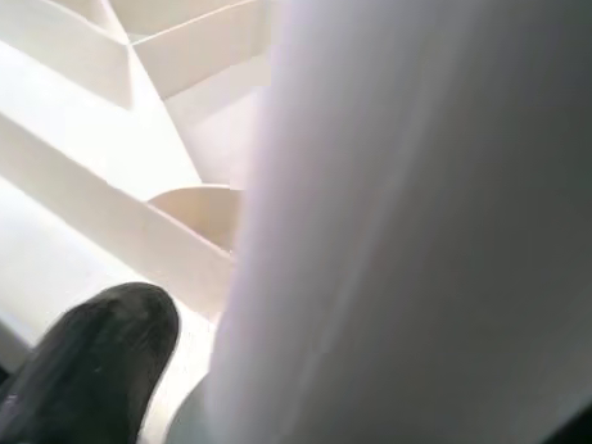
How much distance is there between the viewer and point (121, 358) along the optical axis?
2.66 inches

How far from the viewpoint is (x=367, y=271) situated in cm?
6.7

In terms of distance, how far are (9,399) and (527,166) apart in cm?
6.2

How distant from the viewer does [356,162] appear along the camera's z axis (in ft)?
0.24

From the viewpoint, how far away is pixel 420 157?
0.06 meters

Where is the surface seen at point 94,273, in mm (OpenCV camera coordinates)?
(-48, 13, 123)

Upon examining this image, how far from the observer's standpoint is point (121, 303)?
0.08m

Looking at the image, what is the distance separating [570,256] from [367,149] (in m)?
0.03

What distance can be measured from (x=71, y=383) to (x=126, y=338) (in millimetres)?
12

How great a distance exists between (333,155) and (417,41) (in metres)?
0.02

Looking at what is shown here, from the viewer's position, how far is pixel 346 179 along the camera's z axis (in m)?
0.07

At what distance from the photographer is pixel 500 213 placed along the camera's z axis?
0.06 meters

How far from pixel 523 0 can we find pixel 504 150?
0.046ft

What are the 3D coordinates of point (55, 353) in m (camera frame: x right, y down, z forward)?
(-0.029, 0.016, 0.062)

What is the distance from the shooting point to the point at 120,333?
0.07 metres

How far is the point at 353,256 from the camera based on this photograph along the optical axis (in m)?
0.07

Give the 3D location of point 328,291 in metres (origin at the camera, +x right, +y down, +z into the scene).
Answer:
(0.004, 0.010, 0.071)
